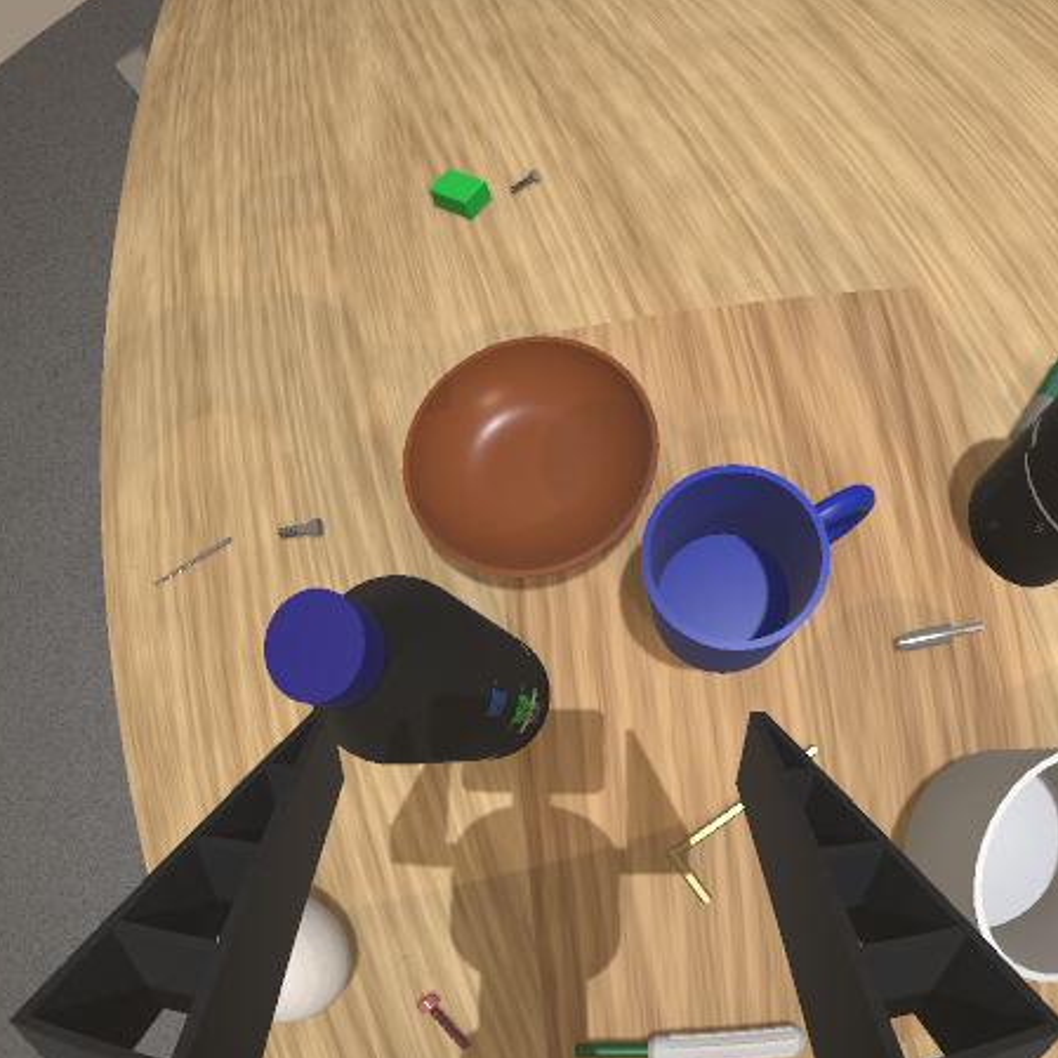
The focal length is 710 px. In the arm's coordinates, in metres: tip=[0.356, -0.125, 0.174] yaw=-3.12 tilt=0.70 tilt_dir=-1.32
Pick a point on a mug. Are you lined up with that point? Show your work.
Mug: pixel (741, 561)
Where the gripper would land if lowered straight down: (628, 746)
Gap right in the image ≈ 0.055 m
Gap up in the image ≈ 0.083 m
Image right, in the arm's axes = (cos(yaw), sin(yaw)) = (cos(-3.12), sin(-3.12)) = (-1.000, -0.022)
Image up, in the arm's axes = (-sin(yaw), cos(yaw)) = (0.022, -1.000)
Move = gap right × image right + gap up × image up = 0.055 × (-1.000, -0.022) + 0.083 × (0.022, -1.000) = (-0.053, -0.084) m
Goal = tip + move = (0.356, -0.125) + (-0.053, -0.084) = (0.303, -0.209) m
Distance to move = √((-0.053)² + (-0.084)²) = 0.099 m
Lined up (within 0.02 m)? 0.099 ≥ 0.02, so no
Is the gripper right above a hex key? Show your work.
Hex key: pixel (701, 835)
Where the gripper would land if lowered straight down: (628, 746)
Gap right in the image ≈ 0.032 m
Gap up in the image ≈ -0.042 m
Image right, in the arm's axes = (cos(yaw), sin(yaw)) = (cos(-3.12), sin(-3.12)) = (-1.000, -0.022)
Image up, in the arm's axes = (-sin(yaw), cos(yaw)) = (0.022, -1.000)
Move = gap right × image right + gap up × image up = 0.032 × (-1.000, -0.022) + (-0.042) × (0.022, -1.000) = (-0.033, 0.041) m
Goal = tip + move = (0.356, -0.125) + (-0.033, 0.041) = (0.323, -0.084) m
Distance to move = √((-0.033)² + 0.041²) = 0.053 m
Lined up (within 0.02 m)? 0.053 ≥ 0.02, so no
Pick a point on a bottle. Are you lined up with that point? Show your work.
Bottle: pixel (408, 672)
Where the gripper would land if lowered straight down: (628, 746)
Gap right in the image ≈ -0.050 m
Gap up in the image ≈ 0.020 m
Image right, in the arm's axes = (cos(yaw), sin(yaw)) = (cos(-3.12), sin(-3.12)) = (-1.000, -0.022)
Image up, in the arm's axes = (-sin(yaw), cos(yaw)) = (0.022, -1.000)
Move = gap right × image right + gap up × image up = -0.050 × (-1.000, -0.022) + 0.020 × (0.022, -1.000) = (0.050, -0.019) m
Goal = tip + move = (0.356, -0.125) + (0.050, -0.019) = (0.406, -0.144) m
Distance to move = √(0.050² + (-0.019)²) = 0.053 m
Lined up (within 0.02 m)? 0.053 ≥ 0.02, so no
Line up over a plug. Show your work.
Plug: pixel (934, 637)
Where the gripper would land if lowered straight down: (628, 746)
Gap right in the image ≈ 0.144 m
Gap up in the image ≈ 0.041 m
Image right, in the arm's axes = (cos(yaw), sin(yaw)) = (cos(-3.12), sin(-3.12)) = (-1.000, -0.022)
Image up, in the arm's axes = (-sin(yaw), cos(yaw)) = (0.022, -1.000)
Move = gap right × image right + gap up × image up = 0.144 × (-1.000, -0.022) + 0.041 × (0.022, -1.000) = (-0.143, -0.044) m
Goal = tip + move = (0.356, -0.125) + (-0.143, -0.044) = (0.213, -0.169) m
Distance to move = √((-0.143)² + (-0.044)²) = 0.150 m
Lined up before moving (within 0.02 m)? 0.150 ≥ 0.02, so no
